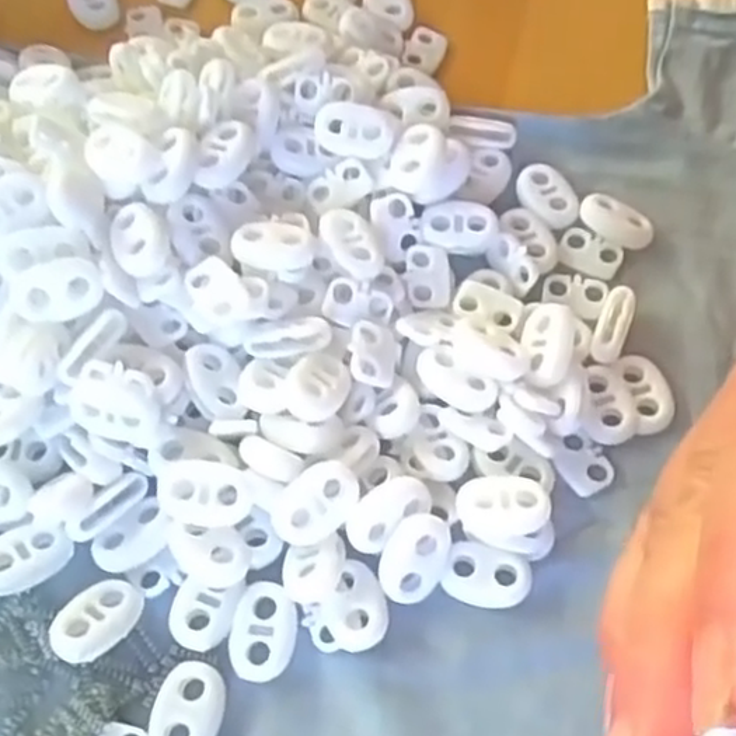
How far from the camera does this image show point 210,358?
9.15 inches

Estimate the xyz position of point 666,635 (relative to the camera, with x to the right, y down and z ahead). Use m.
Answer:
(0.043, 0.038, 0.129)

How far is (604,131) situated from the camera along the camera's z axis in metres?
0.28

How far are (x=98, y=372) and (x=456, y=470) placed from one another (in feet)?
0.30

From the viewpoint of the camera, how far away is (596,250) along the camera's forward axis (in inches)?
10.29

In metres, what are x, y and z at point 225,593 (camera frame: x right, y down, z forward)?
(-0.034, 0.053, 0.213)

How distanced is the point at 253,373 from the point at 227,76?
90 mm

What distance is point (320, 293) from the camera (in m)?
0.24

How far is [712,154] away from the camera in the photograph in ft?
0.91

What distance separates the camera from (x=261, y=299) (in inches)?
9.11

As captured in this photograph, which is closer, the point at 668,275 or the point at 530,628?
the point at 530,628

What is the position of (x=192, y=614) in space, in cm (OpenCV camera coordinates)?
(-4.1, 5.8, 21.1)

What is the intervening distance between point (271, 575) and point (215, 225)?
3.68 inches

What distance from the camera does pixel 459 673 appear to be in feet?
0.68

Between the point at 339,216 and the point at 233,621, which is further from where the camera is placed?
the point at 339,216

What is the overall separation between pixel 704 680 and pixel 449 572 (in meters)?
0.10

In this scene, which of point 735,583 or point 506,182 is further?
point 506,182

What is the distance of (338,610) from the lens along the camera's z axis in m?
0.21

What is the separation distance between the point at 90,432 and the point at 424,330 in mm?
88

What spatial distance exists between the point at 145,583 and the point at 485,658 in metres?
0.08

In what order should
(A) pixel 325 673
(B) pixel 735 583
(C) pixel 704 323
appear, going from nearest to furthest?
(B) pixel 735 583 < (A) pixel 325 673 < (C) pixel 704 323

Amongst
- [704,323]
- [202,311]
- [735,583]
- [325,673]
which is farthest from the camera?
[704,323]

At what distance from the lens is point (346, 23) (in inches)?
11.58
